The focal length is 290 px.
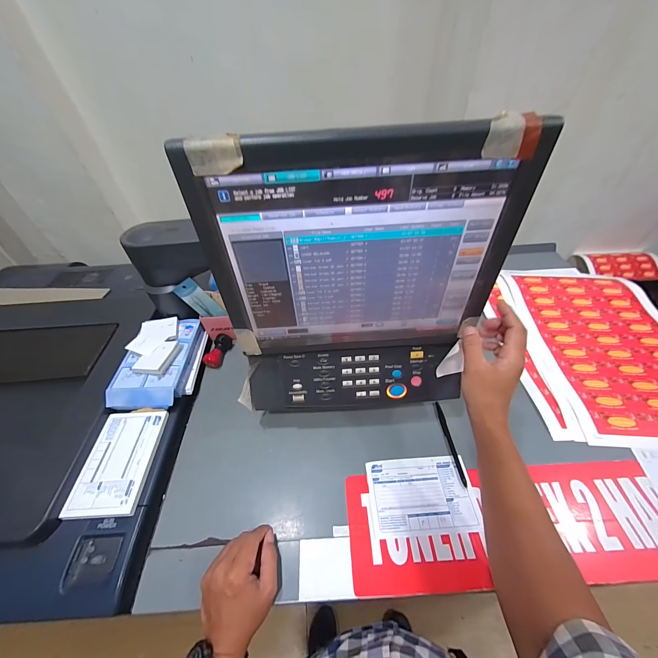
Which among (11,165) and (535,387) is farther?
(11,165)

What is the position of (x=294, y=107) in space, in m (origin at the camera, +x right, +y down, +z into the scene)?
(-0.106, -0.676, 0.874)

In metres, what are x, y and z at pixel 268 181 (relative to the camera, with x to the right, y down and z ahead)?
(-0.059, -0.145, 0.281)

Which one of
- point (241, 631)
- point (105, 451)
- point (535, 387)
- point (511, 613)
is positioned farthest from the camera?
point (535, 387)

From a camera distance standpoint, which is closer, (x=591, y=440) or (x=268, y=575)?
(x=268, y=575)

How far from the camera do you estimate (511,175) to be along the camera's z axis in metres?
0.284

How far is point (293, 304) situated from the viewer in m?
0.387

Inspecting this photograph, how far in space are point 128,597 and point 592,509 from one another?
26.51 inches

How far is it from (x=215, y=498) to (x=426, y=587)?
333 mm

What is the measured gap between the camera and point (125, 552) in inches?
15.97

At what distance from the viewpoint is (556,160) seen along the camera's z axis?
1.114 m

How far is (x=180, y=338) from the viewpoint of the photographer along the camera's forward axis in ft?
1.997

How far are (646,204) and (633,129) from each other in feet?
1.125

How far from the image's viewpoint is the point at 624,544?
40.2cm

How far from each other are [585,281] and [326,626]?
146.6 centimetres

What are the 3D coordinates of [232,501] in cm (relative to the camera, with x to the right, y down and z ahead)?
(-15.8, 28.3, 47.0)

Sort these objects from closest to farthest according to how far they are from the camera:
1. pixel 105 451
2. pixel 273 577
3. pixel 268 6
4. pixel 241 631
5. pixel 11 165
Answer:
pixel 241 631
pixel 273 577
pixel 105 451
pixel 268 6
pixel 11 165

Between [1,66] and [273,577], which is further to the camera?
[1,66]

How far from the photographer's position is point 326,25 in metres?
0.780

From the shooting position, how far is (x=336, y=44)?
805 mm

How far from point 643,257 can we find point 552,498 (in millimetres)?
1483

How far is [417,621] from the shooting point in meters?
1.073

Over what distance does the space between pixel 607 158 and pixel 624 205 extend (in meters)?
0.239
